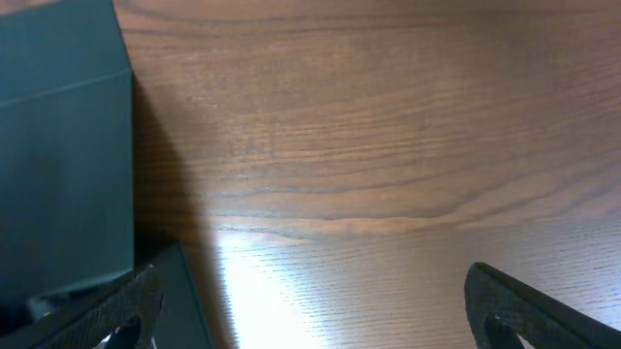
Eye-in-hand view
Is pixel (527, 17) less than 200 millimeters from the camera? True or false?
False
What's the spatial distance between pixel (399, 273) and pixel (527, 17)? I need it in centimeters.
26.5 centimeters
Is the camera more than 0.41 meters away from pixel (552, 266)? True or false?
False
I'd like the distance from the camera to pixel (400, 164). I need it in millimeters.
298 millimeters
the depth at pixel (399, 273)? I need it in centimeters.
30.9 centimeters
